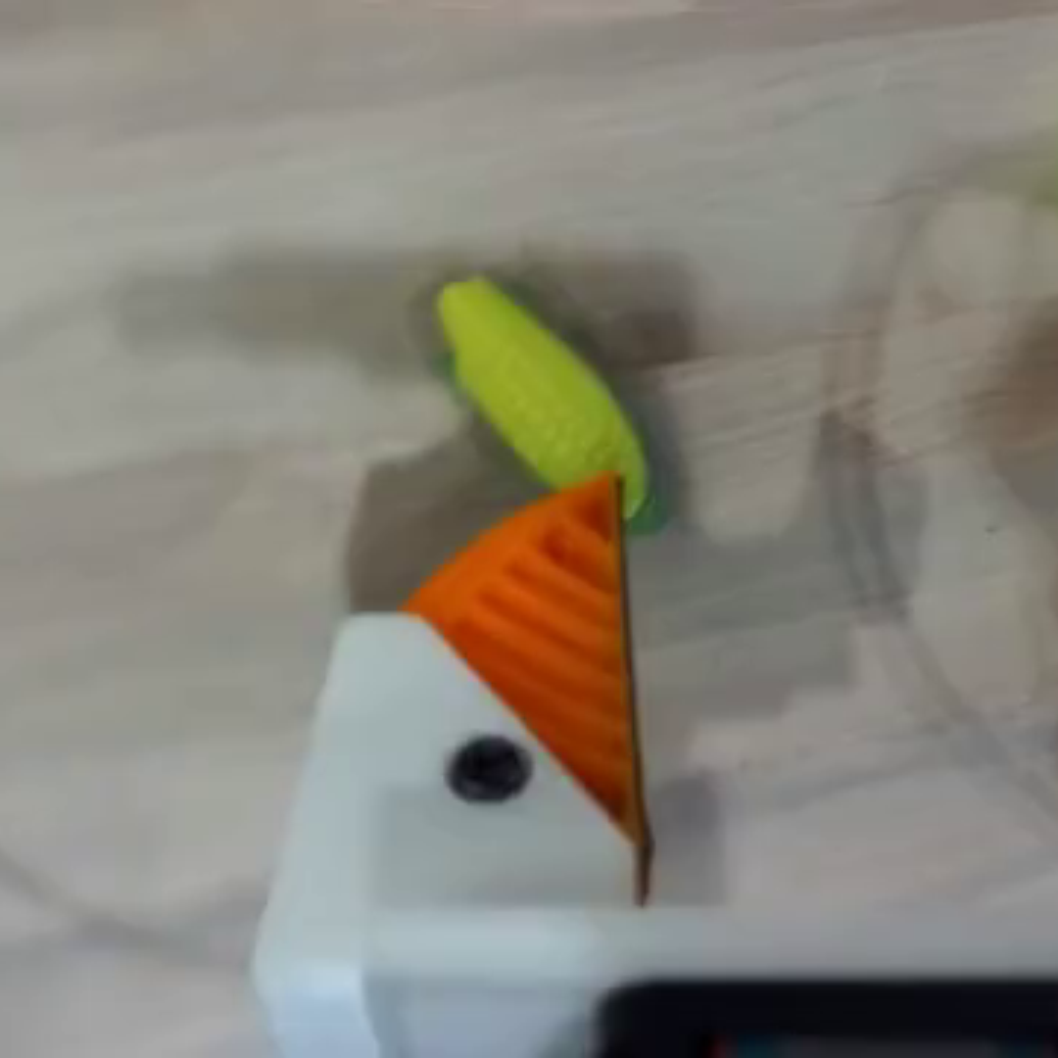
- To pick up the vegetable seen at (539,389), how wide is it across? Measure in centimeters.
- 3.4 centimeters.
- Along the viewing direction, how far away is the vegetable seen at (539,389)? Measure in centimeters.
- 31.1 centimeters.
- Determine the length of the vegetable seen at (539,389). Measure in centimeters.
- 9.0 centimeters.
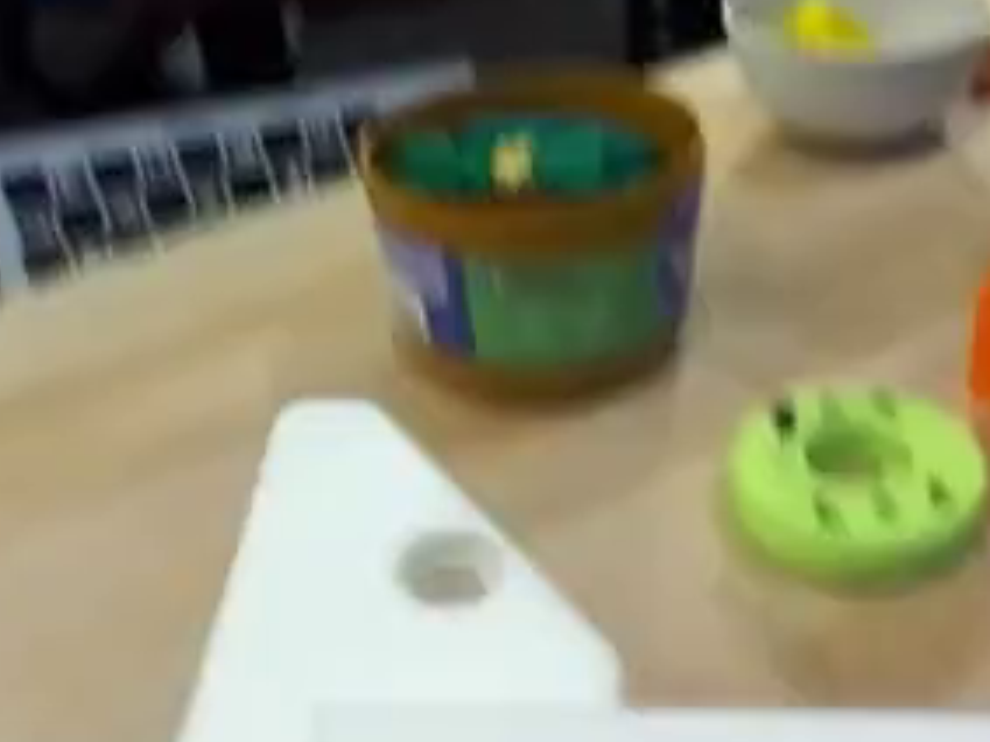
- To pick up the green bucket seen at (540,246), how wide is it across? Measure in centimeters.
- 12.5 centimeters.
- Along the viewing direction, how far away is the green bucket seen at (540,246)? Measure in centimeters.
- 46.2 centimeters.
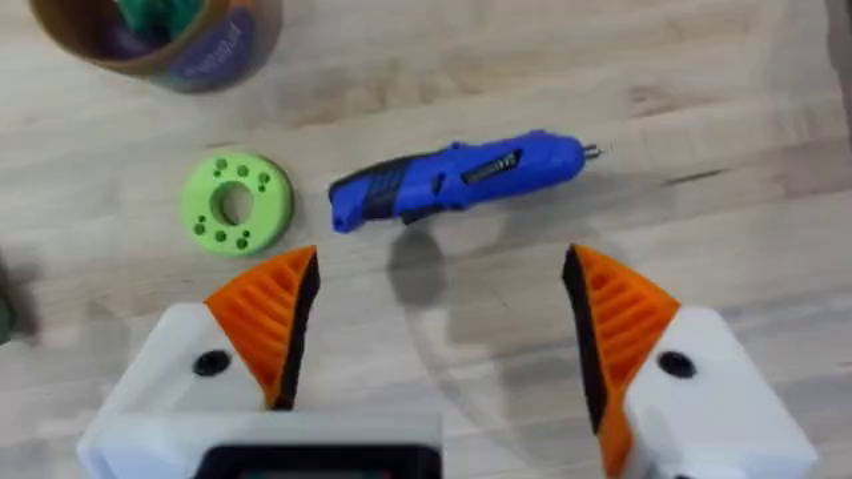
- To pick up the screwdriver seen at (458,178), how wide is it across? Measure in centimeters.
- 4.9 centimeters.
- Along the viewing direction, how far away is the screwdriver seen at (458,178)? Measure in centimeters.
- 35.0 centimeters.
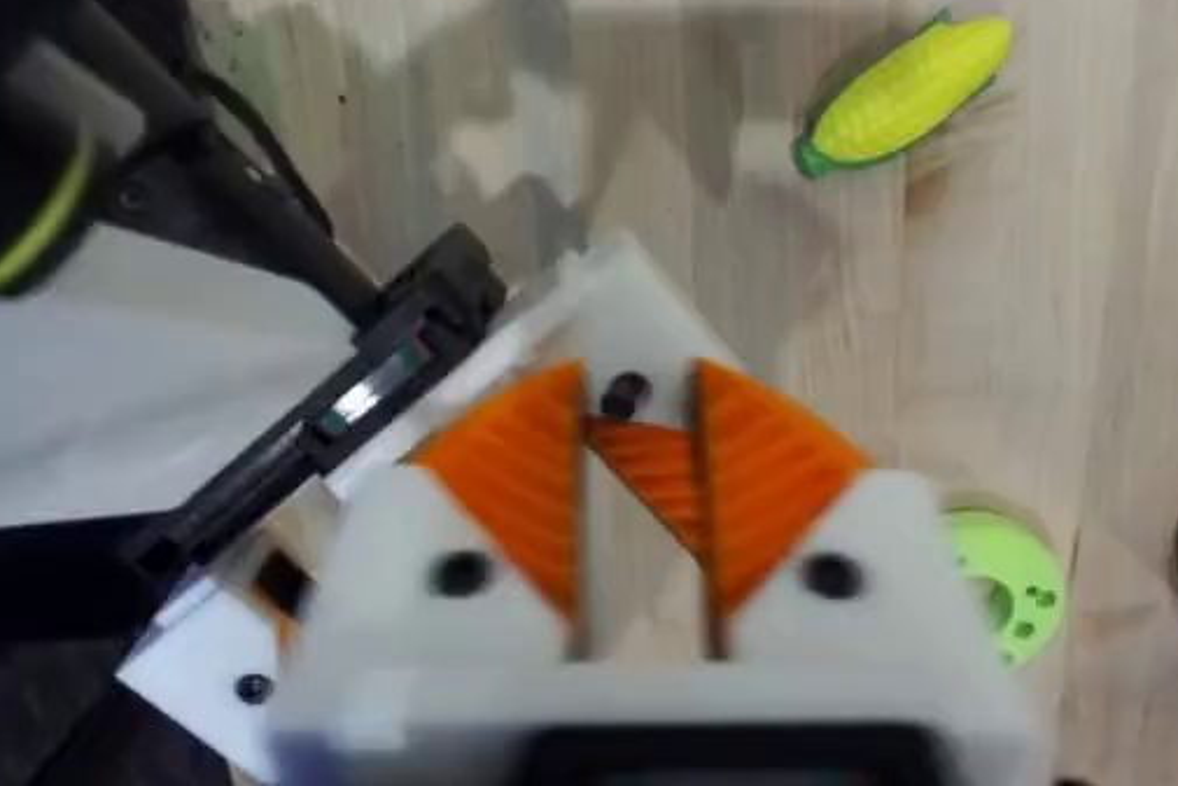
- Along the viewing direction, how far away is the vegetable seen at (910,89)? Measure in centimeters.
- 32.3 centimeters.
